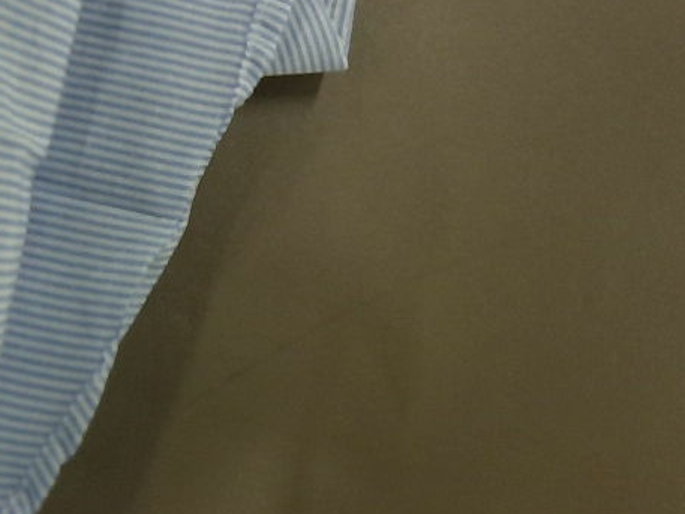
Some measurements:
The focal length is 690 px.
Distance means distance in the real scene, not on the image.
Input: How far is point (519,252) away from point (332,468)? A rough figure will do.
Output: 8 cm
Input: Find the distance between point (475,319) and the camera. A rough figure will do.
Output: 21 cm
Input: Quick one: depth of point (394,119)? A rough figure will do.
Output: 20 cm
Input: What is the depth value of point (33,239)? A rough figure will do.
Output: 16 cm
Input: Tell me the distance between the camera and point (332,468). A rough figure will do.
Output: 19 cm
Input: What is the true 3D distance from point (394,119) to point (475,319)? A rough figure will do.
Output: 6 cm
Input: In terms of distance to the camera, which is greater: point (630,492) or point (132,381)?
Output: point (630,492)
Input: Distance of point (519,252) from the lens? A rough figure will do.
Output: 21 cm
